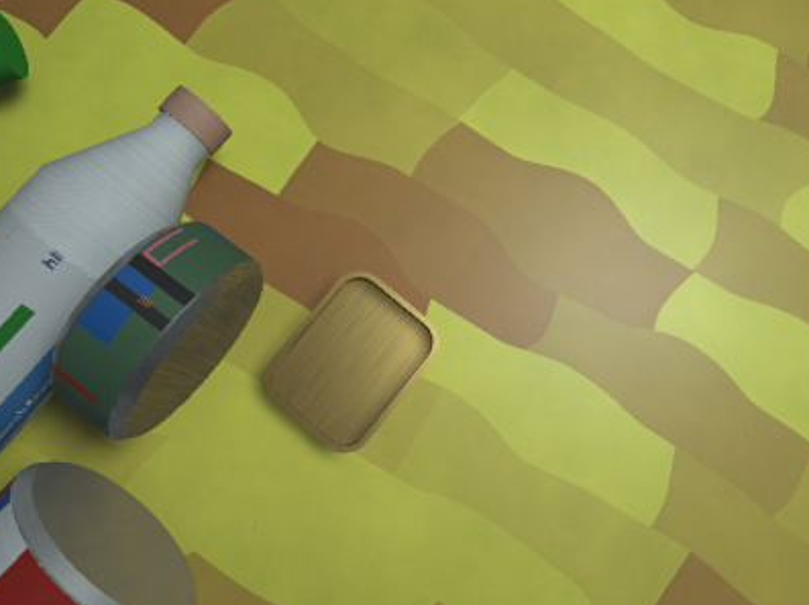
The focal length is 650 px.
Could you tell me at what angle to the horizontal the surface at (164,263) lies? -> 31°
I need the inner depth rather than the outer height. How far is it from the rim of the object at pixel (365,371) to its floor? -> 8 millimeters
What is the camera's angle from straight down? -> 7°
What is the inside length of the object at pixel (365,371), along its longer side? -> 65 millimeters
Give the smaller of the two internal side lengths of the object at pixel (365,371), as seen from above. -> 50 millimeters
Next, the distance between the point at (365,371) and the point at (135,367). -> 110 millimeters
